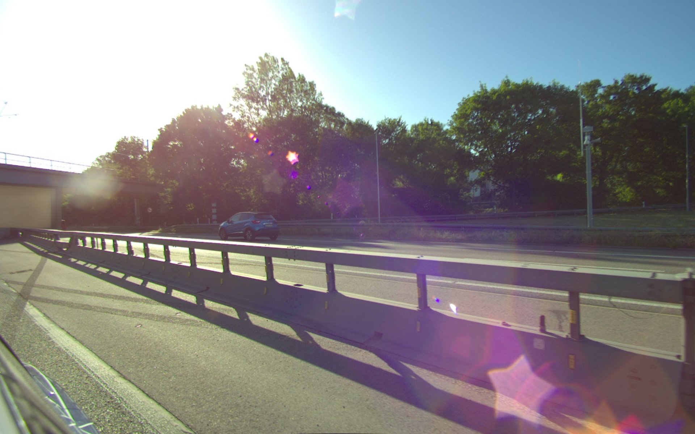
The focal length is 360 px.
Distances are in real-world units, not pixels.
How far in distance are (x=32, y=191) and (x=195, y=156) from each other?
17432 mm

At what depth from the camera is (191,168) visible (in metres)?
46.5

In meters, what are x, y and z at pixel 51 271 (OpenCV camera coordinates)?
(-8.87, 1.64, 11.02)

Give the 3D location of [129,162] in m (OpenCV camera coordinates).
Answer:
(-42.98, -10.36, 72.90)

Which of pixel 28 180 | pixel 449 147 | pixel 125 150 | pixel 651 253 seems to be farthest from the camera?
pixel 125 150

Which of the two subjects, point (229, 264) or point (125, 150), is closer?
point (229, 264)

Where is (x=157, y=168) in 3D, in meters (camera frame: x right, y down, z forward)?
(-24.63, -6.10, 48.19)

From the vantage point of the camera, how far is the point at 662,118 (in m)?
49.3

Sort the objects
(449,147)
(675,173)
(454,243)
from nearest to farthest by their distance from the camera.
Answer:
(454,243) → (449,147) → (675,173)

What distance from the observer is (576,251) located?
38.4ft

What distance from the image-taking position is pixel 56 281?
8.94 meters

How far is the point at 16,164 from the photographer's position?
111 ft

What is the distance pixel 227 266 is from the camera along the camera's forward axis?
9272mm

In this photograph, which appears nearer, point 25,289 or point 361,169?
point 25,289

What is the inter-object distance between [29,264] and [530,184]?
4786 cm

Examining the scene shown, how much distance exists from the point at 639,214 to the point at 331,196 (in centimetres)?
3325

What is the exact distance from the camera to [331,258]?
1061 centimetres

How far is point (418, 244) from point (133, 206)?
2830 inches

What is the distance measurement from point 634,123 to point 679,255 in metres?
40.5

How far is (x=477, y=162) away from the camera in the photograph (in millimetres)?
43155

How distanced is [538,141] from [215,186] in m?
39.1

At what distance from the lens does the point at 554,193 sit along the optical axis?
4881cm

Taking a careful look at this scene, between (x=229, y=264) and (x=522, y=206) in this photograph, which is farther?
(x=522, y=206)
